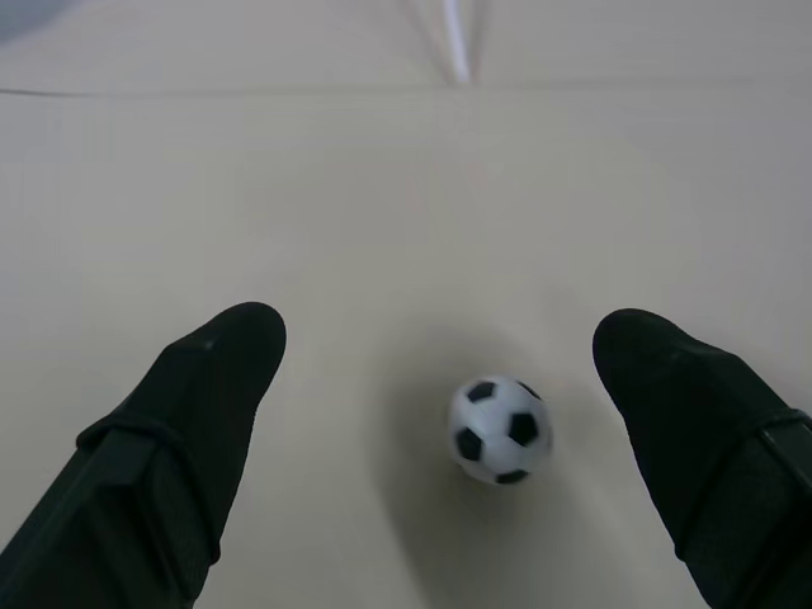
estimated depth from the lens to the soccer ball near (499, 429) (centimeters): 11.3
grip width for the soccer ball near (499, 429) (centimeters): 2.4
